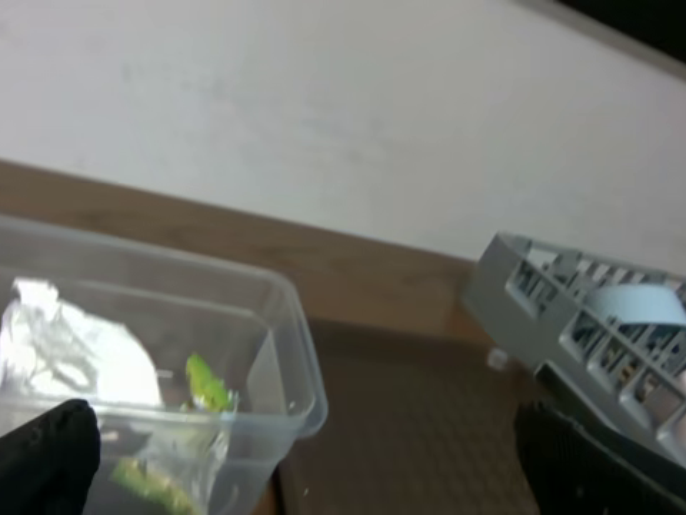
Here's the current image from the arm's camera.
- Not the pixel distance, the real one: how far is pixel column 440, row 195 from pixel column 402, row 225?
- 7.1 cm
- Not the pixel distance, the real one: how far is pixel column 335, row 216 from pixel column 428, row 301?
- 17.8 cm
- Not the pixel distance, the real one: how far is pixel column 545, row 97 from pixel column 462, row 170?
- 14.8 cm
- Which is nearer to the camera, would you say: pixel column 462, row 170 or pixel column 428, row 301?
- pixel column 428, row 301
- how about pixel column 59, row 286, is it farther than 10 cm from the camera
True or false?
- true
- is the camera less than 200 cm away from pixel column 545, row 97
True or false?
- true
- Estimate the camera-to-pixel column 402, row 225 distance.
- 70.5 cm
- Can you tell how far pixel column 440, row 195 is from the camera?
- 69.7 cm
